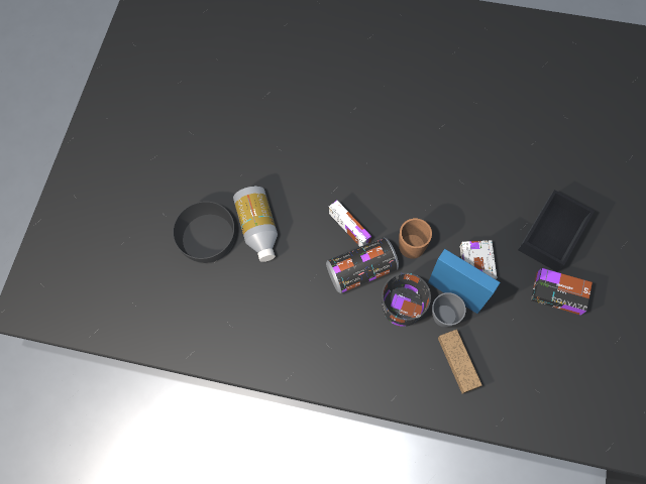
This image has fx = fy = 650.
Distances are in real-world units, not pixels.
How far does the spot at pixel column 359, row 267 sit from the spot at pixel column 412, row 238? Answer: 142 mm
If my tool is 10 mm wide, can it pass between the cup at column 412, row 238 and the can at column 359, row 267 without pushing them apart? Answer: yes
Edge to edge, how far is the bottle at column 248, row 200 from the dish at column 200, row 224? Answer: 11 mm
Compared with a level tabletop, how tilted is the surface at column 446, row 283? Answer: 90°
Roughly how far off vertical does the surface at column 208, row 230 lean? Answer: 90°
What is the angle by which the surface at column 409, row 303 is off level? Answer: 0°
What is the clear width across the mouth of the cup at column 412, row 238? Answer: 52 mm
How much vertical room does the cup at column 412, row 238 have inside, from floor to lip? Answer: 66 mm
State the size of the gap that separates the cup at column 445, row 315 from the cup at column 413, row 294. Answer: 6 mm
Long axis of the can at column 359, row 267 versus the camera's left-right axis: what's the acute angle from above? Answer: 23°
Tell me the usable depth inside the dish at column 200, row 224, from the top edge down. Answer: 44 mm
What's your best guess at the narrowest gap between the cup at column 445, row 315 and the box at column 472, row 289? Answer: 9 mm
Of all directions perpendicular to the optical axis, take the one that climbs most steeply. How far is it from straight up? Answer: 70°
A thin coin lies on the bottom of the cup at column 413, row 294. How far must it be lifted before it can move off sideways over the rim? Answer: 68 mm
